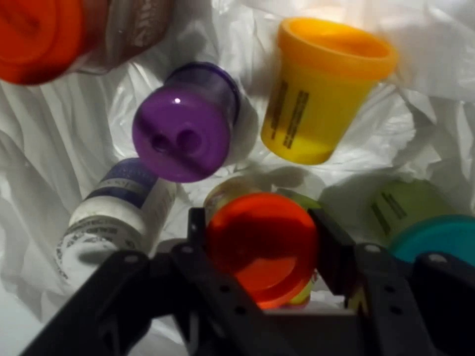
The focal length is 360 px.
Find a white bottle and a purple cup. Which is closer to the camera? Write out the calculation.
White bottle: pixel (116, 212), depth ≈ 17.8 cm
Purple cup: pixel (187, 126), depth ≈ 15.6 cm
Comparison: 15.6 < 17.8
Closer: purple cup
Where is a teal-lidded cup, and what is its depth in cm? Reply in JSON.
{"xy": [427, 225], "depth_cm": 16.4}
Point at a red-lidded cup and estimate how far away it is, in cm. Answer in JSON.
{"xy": [264, 252], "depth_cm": 15.3}
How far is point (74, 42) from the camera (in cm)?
9.8
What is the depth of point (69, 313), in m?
0.093
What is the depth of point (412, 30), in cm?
15.1
